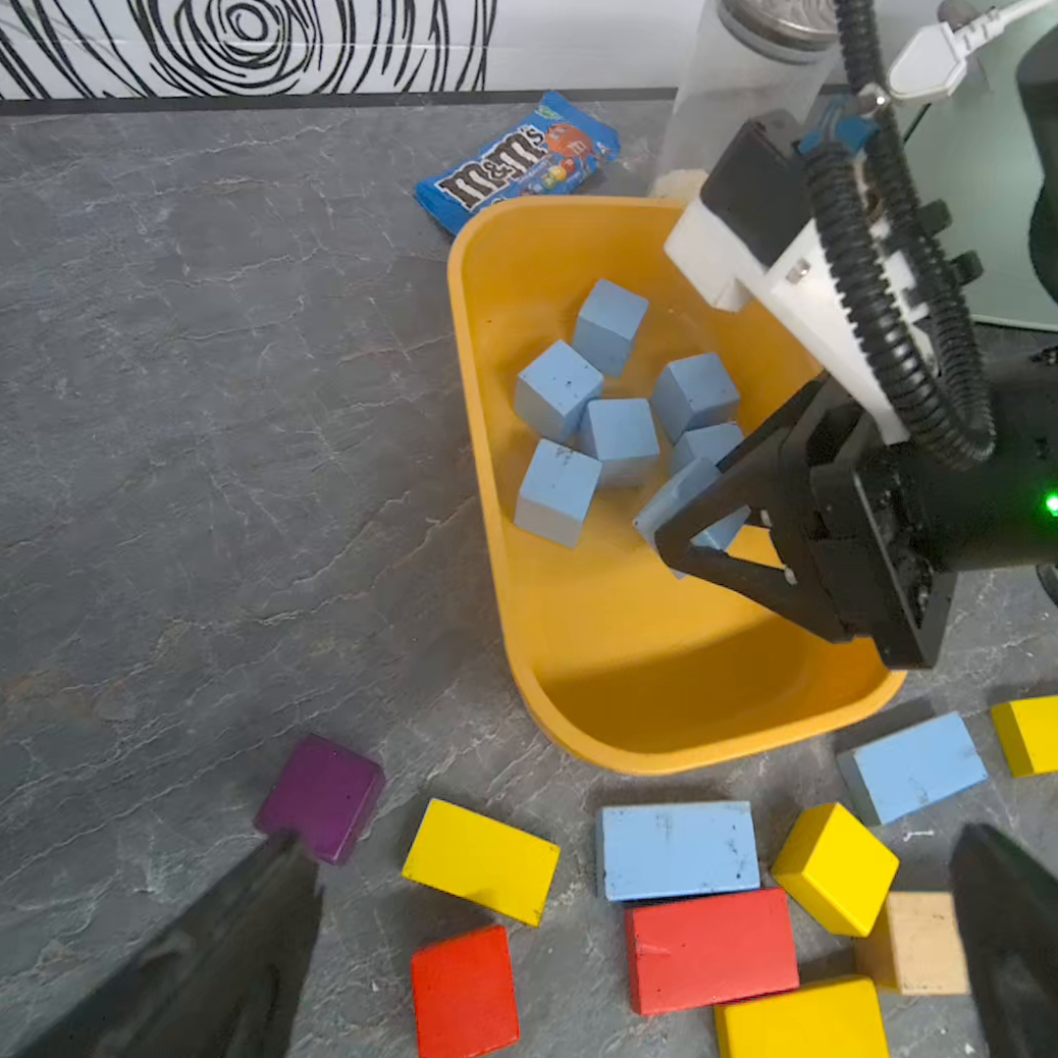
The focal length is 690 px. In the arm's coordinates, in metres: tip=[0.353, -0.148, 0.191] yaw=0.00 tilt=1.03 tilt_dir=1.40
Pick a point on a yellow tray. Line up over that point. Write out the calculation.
Yellow tray: at (662, 676)
Where the gripper would land: (499, 874)
Offset right in the picture ≈ 0.064 m
Offset up in the picture ≈ 0.070 m
Picture right, in the arm's axes = (cos(yaw), sin(yaw)) = (cos(0.00), sin(0.00)) = (1.000, 0.000)
Picture up, in the arm's axes = (-sin(yaw), cos(yaw)) = (0.000, 1.000)
Move = offset right · picture right + offset up · picture up = 0.064 · (1.000, 0.000) + 0.070 · (0.000, 1.000) = (0.064, 0.070) m
Target = tip + move = (0.353, -0.148) + (0.064, 0.070) = (0.417, -0.078) m
Distance to move = √(0.064² + 0.070²) = 0.095 m
Lined up to begin with (within 0.02 m)? 0.095 ≥ 0.02, so no
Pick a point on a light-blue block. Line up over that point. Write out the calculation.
Light-blue block: at (675, 850)
Where the gripper would land: (499, 874)
Offset right in the picture ≈ 0.064 m
Offset up in the picture ≈ 0.007 m
Picture right, in the arm's axes = (cos(yaw), sin(yaw)) = (cos(0.00), sin(0.00)) = (1.000, 0.000)
Picture up, in the arm's axes = (-sin(yaw), cos(yaw)) = (0.000, 1.000)
Move = offset right · picture right + offset up · picture up = 0.064 · (1.000, 0.000) + 0.007 · (0.000, 1.000) = (0.064, 0.007) m
Target = tip + move = (0.353, -0.148) + (0.064, 0.007) = (0.417, -0.141) m
Distance to move = √(0.064² + 0.007²) = 0.064 m
Lined up to begin with (within 0.02 m)? 0.064 ≥ 0.02, so no
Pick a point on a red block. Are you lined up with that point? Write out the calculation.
Red block: at (709, 948)
Where the gripper would land: (499, 874)
Offset right in the picture ≈ 0.076 m
Offset up in the picture ≈ -0.022 m
Picture right, in the arm's axes = (cos(yaw), sin(yaw)) = (cos(0.00), sin(0.00)) = (1.000, 0.000)
Picture up, in the arm's axes = (-sin(yaw), cos(yaw)) = (0.000, 1.000)
Move = offset right · picture right + offset up · picture up = 0.076 · (1.000, 0.000) + (-0.022) · (0.000, 1.000) = (0.076, -0.022) m
Target = tip + move = (0.353, -0.148) + (0.076, -0.022) = (0.429, -0.170) m
Distance to move = √(0.076² + (-0.022)²) = 0.079 m
Lined up (within 0.02 m)? 0.079 ≥ 0.02, so no
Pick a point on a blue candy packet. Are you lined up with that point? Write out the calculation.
Blue candy packet: at (560, 146)
Where the gripper would land: (499, 874)
Offset right in the picture ≈ 0.001 m
Offset up in the picture ≈ 0.369 m
Picture right, in the arm's axes = (cos(yaw), sin(yaw)) = (cos(0.00), sin(0.00)) = (1.000, 0.000)
Picture up, in the arm's axes = (-sin(yaw), cos(yaw)) = (0.000, 1.000)
Move = offset right · picture right + offset up · picture up = 0.001 · (1.000, 0.000) + 0.369 · (0.000, 1.000) = (0.001, 0.369) m
Target = tip + move = (0.353, -0.148) + (0.001, 0.369) = (0.354, 0.221) m
Distance to move = √(0.001² + 0.369²) = 0.369 m
Lined up (within 0.02 m)? 0.369 ≥ 0.02, so no
